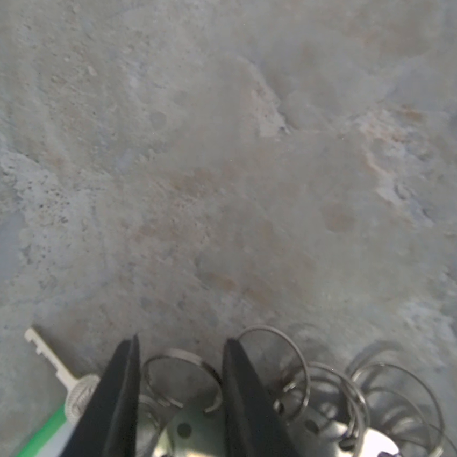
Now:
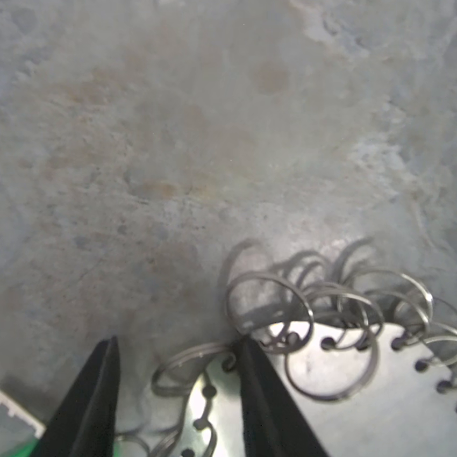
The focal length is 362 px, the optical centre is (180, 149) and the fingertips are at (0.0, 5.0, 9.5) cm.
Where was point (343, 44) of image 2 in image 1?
[409, 210]
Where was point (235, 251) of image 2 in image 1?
[272, 361]
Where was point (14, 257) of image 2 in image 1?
[90, 295]
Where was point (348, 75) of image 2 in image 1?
[410, 237]
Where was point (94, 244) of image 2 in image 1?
[155, 309]
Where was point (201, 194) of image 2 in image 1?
[255, 298]
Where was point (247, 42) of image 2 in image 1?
[324, 184]
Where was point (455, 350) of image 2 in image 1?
out of view
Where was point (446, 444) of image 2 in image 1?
out of view
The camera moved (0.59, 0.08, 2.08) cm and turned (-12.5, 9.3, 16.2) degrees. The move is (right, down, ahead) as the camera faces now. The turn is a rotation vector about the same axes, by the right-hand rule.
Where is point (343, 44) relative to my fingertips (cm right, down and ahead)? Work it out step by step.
In image 1: (409, 210)
Lens distortion: small, but non-square pixels can throw off triangulation
Estimated depth ≈ 8.9 cm
Right of the camera ≈ 4.0 cm
Down from the camera ≈ -2.4 cm
Offset = (right, down, depth) − fingertips = (4.0, -2.4, 8.9) − (0.0, 5.0, 9.5) = (4.0, -7.4, -0.6) cm
Would closing now pinch that exact spot? no
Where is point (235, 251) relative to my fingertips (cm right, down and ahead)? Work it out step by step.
In image 1: (272, 361)
Lens distortion: small, but non-square pixels can throw off triangulation
Estimated depth ≈ 9.5 cm
Right of the camera ≈ 1.4 cm
Down from the camera ≈ 2.5 cm
Offset = (right, down, depth) − fingertips = (1.4, 2.5, 9.5) − (0.0, 5.0, 9.5) = (1.4, -2.5, 0.0) cm
Would closing now pinch that exact spot? no
